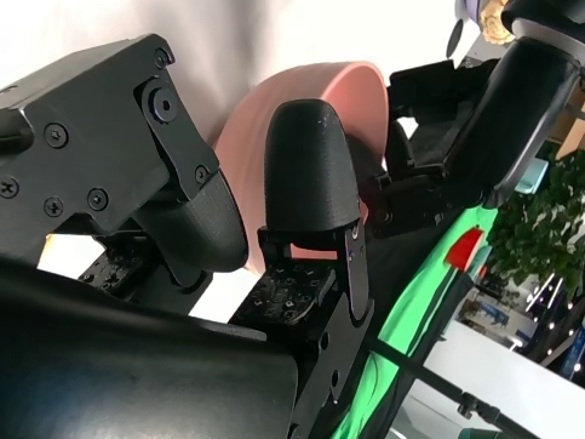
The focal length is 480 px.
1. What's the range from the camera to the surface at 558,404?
160.4 centimetres.
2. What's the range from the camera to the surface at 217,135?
34.2 centimetres.
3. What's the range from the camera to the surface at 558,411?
159.4 centimetres.
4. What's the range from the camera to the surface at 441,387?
92.0 centimetres.
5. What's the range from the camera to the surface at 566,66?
25.0 centimetres.
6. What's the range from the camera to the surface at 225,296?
42.7 centimetres.
